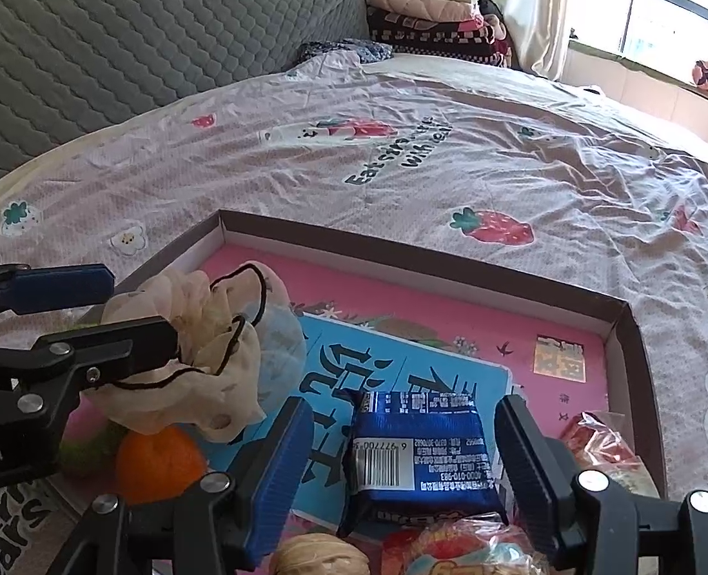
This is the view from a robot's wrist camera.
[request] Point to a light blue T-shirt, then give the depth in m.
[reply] no light blue T-shirt in this image
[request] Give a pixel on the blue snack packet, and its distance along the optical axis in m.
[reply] (423,451), 0.14 m
